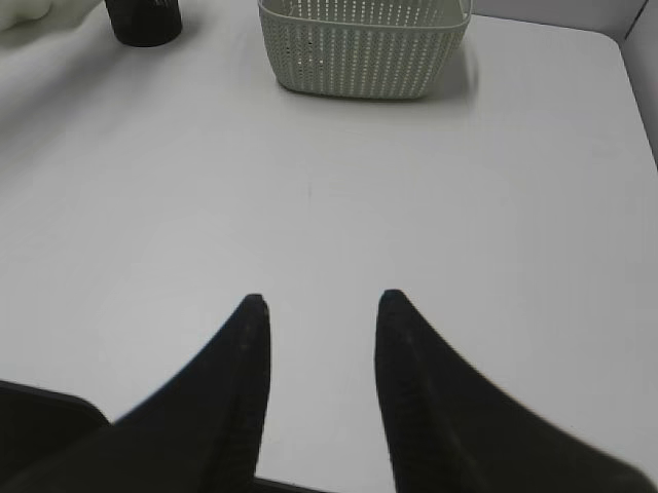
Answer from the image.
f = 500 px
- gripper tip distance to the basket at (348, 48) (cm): 41.1
